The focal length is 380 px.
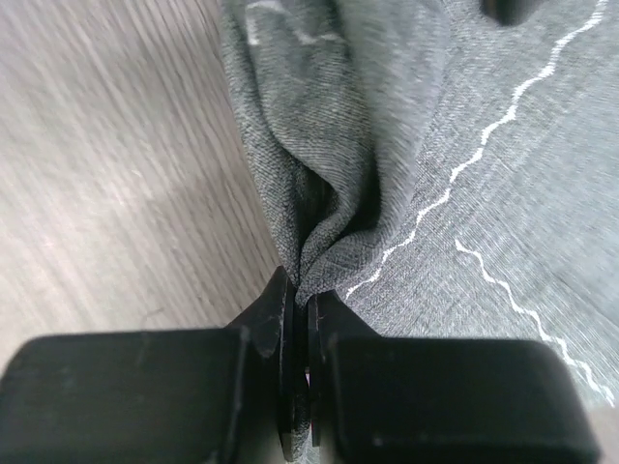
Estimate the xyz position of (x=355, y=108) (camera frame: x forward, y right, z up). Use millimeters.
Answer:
(106, 12, 34)

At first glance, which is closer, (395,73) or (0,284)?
(395,73)

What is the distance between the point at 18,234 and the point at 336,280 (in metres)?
0.113

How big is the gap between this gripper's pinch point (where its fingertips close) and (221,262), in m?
0.034

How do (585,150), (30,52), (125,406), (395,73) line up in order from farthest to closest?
(585,150)
(30,52)
(395,73)
(125,406)

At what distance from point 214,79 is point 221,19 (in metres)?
0.020

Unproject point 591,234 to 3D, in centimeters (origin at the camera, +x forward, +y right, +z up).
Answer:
(19.9, 14.9, -0.2)

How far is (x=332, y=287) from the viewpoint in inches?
4.53

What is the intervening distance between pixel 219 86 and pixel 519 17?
12.8 centimetres

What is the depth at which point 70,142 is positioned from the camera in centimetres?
13.0

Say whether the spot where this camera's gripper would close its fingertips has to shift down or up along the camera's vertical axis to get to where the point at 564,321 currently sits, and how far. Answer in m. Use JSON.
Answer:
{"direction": "down", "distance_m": 0.030}

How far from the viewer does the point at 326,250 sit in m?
0.110

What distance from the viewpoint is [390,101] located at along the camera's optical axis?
102mm

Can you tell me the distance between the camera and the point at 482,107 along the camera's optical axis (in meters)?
0.165

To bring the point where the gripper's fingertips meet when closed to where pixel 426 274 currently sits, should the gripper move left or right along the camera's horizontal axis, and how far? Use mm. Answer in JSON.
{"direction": "right", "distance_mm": 55}

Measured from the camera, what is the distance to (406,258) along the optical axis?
167mm

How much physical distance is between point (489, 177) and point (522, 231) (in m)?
0.035

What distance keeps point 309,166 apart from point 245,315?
4.5cm

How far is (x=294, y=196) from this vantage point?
0.110 metres

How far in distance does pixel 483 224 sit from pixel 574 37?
9.3cm

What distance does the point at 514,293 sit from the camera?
0.621 feet

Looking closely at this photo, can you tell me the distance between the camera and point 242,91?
0.102 m

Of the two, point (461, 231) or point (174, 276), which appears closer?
point (174, 276)

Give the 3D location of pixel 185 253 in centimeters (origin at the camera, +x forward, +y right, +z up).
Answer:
(14.8, -4.9, -0.9)

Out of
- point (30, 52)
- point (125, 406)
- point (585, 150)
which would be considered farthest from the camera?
point (585, 150)

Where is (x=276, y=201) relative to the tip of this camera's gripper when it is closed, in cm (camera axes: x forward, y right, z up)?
(-4.1, -0.7, 2.7)

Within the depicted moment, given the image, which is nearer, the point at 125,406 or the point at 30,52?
the point at 125,406
